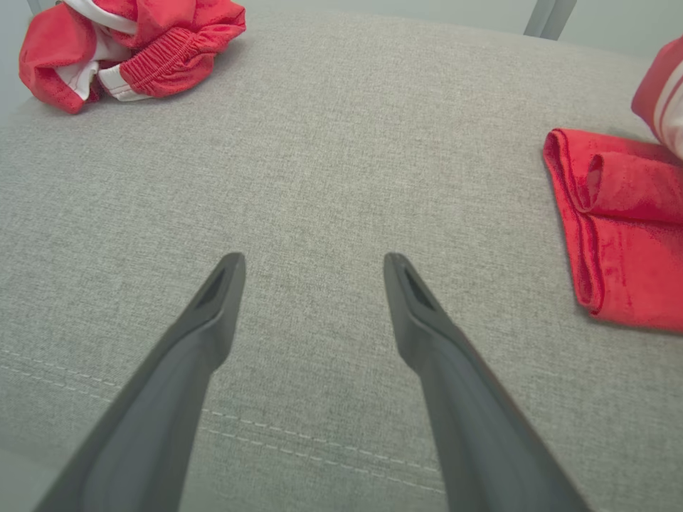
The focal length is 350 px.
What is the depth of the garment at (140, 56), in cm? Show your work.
Physical span ≈ 13.2 cm
Edge pixels: (19, 56), (213, 56)
Apparent span = 213 − 19 = 194 px
Distance = focal length × physical span ÷ apparent span = 350 × 13.2 ÷ 194 = 23.8 cm
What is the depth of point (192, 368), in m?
0.073
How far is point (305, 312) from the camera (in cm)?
15.6
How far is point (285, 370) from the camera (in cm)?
14.6
